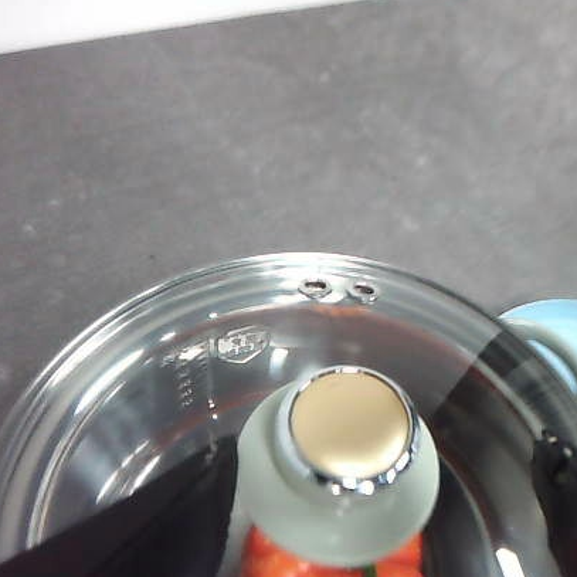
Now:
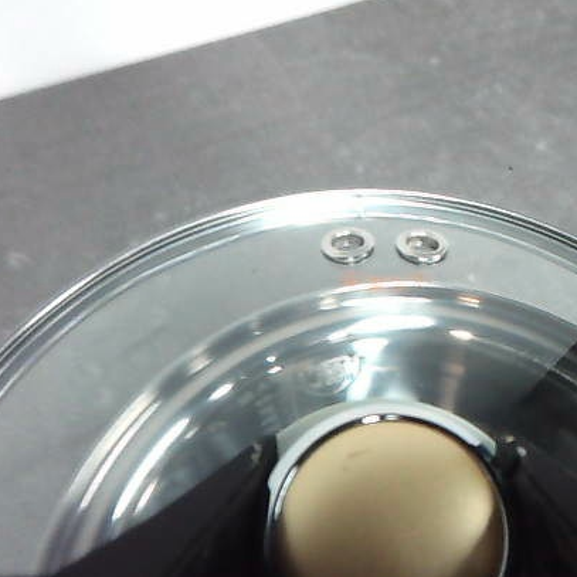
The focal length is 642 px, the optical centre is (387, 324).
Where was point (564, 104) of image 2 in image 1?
[441, 126]
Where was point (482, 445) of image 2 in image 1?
moved
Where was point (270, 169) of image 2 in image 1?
[167, 164]
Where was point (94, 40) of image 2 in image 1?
out of view
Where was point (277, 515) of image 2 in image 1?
moved
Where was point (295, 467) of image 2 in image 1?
moved
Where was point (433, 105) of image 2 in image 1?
[324, 117]
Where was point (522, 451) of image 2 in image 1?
on the gripper
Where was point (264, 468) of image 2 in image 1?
on the gripper
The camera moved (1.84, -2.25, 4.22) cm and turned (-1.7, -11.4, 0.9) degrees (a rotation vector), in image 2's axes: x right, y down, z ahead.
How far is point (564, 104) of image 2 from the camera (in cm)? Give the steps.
Match in image 1: (441, 126)
Lens distortion: small
Without the rotation = (441, 126) rotated by (1.7, 11.4, -0.9) degrees = (571, 95)
Disparity in y = 95 - 104 = -9 px, too small to triangulate
Estimated depth ~ 58.1 cm
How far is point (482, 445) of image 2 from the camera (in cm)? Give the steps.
Match in image 1: it moved, so can't triangulate
Estimated depth ~ 11.2 cm
